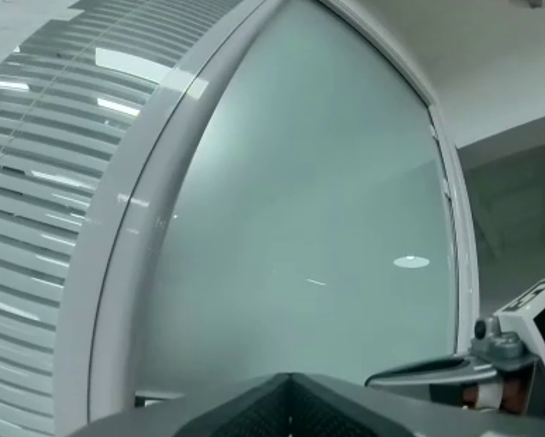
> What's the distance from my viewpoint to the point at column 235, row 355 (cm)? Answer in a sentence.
In camera coordinates, the point at column 235, row 355 has a depth of 20.4 cm.
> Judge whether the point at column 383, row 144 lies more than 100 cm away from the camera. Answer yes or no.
no
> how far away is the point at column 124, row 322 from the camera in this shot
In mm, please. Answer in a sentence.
The point at column 124, row 322 appears at a camera distance of 143 mm.
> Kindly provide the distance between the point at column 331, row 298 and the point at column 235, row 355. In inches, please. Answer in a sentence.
The point at column 331, row 298 and the point at column 235, row 355 sit about 6.3 in from each other.
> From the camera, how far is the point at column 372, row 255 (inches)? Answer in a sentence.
The depth of the point at column 372, row 255 is 14.1 in.
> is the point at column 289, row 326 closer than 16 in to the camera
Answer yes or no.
yes
